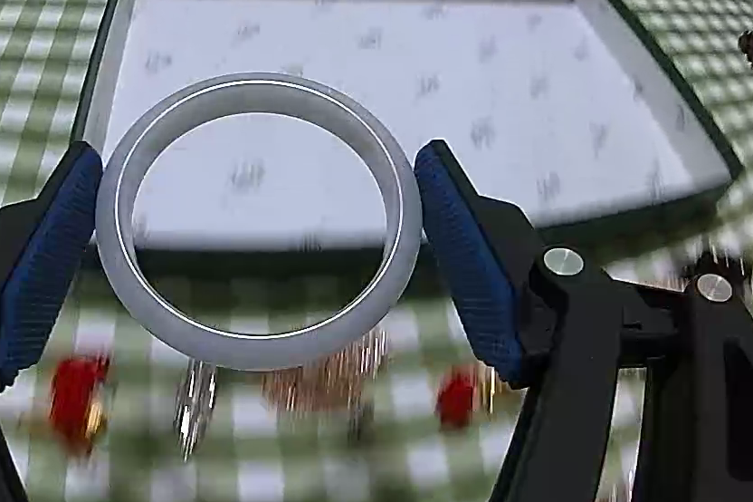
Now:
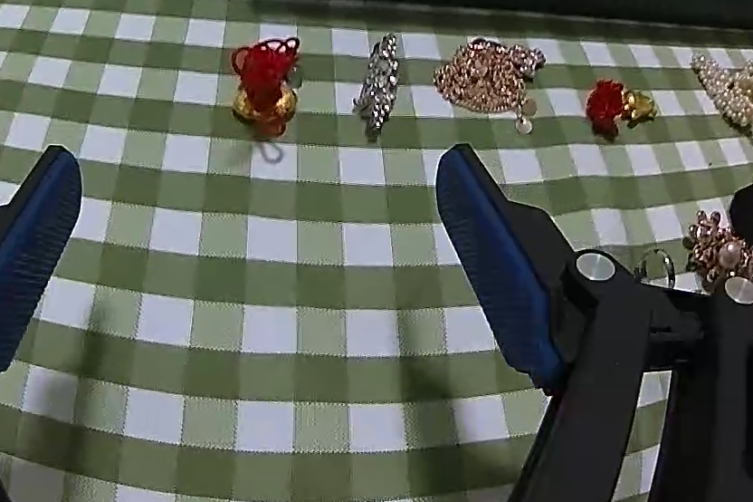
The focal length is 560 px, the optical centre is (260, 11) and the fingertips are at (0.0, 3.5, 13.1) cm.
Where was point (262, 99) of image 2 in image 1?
[70, 422]
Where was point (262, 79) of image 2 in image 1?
[72, 400]
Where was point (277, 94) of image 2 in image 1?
[85, 417]
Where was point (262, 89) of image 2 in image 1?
[70, 412]
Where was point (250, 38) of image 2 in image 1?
[66, 340]
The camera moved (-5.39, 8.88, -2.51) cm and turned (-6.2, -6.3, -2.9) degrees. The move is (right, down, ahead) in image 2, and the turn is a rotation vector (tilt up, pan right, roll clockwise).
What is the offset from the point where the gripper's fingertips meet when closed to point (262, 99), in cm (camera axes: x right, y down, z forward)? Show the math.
Same point in image 1: (70, 422)
Lens distortion: too large to triangulate
Estimated depth ≈ 18.7 cm
Right of the camera = (x - centre x) × depth / focal length = (262 - 260) × 18.7 / 560 = 0.1 cm
Down from the camera = (y - centre y) × depth / focal length = (99 - 11) × 18.7 / 560 = 2.9 cm
Offset = (right, down, depth) - fingertips = (0.1, 2.9, 18.7) - (0.0, 3.5, 13.1) = (0.1, -0.6, 5.6) cm
If I closed now, would that point be between the fingertips? no
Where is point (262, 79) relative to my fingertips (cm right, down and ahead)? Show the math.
Same point in image 1: (72, 400)
Lens distortion: too large to triangulate
Estimated depth ≈ 18.9 cm
Right of the camera = (x - centre x) × depth / focal length = (262 - 260) × 18.9 / 560 = 0.1 cm
Down from the camera = (y - centre y) × depth / focal length = (79 - 11) × 18.9 / 560 = 2.3 cm
Offset = (right, down, depth) - fingertips = (0.1, 2.3, 18.9) - (0.0, 3.5, 13.1) = (0.1, -1.2, 5.8) cm
If I closed now, would that point be between the fingertips? no
